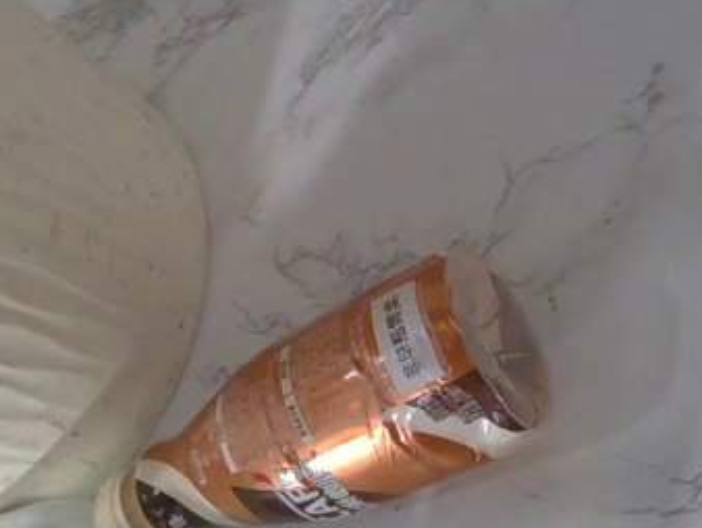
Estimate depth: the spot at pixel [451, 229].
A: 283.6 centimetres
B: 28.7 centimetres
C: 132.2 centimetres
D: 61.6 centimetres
B: 28.7 centimetres

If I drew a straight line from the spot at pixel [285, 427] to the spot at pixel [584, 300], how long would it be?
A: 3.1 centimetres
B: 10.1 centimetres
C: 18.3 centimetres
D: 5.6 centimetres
B: 10.1 centimetres

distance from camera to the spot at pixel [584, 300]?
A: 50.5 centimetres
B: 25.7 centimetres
B: 25.7 centimetres

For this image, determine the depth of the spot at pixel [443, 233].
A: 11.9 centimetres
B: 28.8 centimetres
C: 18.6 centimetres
B: 28.8 centimetres

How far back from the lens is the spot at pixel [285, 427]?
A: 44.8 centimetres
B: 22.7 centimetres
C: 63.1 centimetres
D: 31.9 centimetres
B: 22.7 centimetres

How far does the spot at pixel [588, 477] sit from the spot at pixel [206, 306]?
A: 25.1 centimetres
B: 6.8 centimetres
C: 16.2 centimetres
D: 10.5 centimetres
C: 16.2 centimetres

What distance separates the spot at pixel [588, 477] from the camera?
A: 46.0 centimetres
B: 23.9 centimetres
B: 23.9 centimetres

